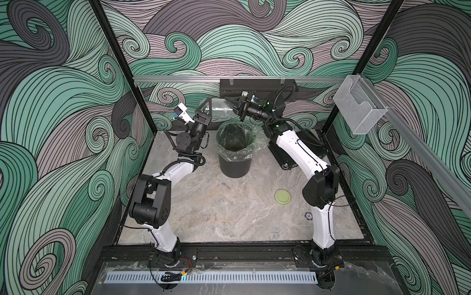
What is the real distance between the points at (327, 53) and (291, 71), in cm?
18.3
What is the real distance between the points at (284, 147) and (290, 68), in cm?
54.0
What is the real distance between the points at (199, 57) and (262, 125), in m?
0.523
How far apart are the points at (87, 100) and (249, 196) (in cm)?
82.5
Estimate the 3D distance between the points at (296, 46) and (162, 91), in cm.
76.2
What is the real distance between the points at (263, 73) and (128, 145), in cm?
83.3
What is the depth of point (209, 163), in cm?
107.2
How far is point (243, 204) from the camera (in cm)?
90.6
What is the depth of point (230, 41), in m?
0.850
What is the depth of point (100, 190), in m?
0.773
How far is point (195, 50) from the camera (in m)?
0.876
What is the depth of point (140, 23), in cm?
78.0
